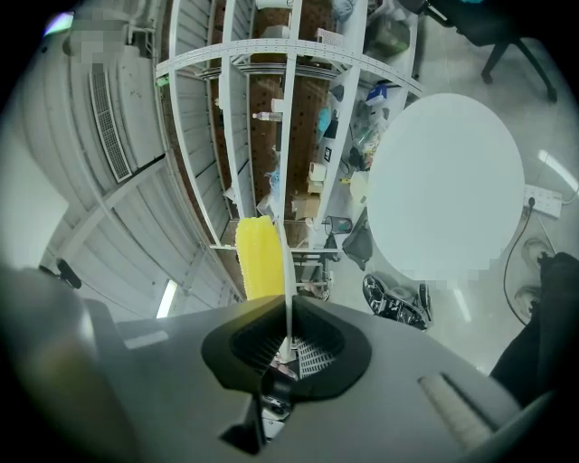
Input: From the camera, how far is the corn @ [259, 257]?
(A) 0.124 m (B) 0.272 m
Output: A
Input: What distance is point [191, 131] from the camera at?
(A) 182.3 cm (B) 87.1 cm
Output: B
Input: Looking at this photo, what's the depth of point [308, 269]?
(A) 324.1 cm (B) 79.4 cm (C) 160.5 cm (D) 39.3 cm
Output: A
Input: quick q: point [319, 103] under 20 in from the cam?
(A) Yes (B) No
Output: B
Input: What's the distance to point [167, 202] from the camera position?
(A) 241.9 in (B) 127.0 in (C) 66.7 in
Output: C
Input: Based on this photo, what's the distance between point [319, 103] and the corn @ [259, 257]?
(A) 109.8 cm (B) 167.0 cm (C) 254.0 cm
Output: B
